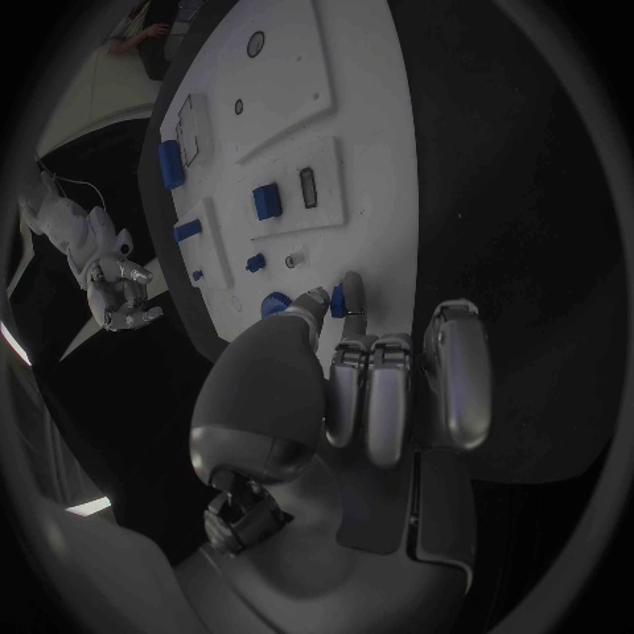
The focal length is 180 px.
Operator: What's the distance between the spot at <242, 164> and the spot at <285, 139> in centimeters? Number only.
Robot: 6.0
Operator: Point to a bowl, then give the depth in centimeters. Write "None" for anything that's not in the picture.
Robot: None
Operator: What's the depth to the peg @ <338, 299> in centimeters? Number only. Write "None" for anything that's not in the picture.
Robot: 14.2
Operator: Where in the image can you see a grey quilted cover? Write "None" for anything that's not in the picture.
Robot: None
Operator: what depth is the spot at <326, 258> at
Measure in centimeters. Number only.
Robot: 15.4
